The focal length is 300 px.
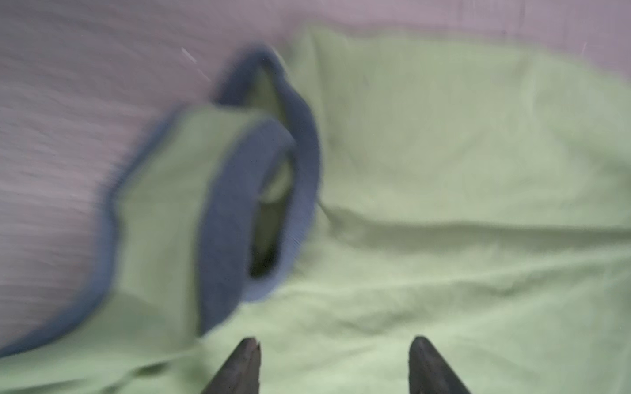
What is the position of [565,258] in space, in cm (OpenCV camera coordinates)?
(19.3, 4.4, 22.2)

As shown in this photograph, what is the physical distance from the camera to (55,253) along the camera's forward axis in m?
0.170

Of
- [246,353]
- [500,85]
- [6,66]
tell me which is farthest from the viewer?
[500,85]

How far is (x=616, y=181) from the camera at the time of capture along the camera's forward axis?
0.227m

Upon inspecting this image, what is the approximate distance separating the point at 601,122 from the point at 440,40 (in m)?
0.148

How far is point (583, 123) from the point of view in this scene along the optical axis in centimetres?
21.9

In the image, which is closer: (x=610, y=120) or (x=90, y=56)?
(x=90, y=56)

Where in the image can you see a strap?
(167, 191)

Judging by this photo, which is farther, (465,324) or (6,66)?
(465,324)

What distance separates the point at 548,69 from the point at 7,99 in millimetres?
341

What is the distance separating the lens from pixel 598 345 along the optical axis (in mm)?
234

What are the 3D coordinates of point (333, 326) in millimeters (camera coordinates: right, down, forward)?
(12, 78, 193)

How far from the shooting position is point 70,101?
166mm

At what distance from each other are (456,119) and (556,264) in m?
0.133

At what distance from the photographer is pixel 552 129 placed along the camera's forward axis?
21.4 cm

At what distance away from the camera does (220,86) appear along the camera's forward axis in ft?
0.582

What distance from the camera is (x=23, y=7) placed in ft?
0.525

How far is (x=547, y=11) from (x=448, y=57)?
90mm
